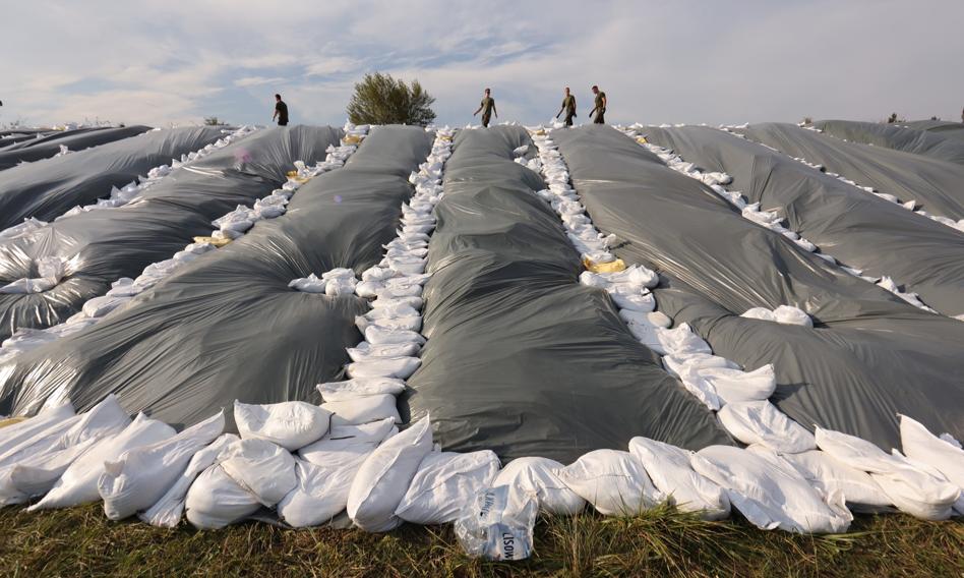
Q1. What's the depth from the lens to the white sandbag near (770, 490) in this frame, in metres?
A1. I'd say 1.781 metres.

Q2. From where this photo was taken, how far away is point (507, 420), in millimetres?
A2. Its depth is about 2029 millimetres.

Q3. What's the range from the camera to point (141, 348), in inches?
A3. Roughly 95.4 inches.

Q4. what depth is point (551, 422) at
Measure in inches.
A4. It's about 79.8 inches away.

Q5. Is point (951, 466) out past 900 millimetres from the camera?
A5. Yep.

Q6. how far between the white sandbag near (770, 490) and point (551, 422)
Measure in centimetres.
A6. About 78.0 centimetres, straight-line.

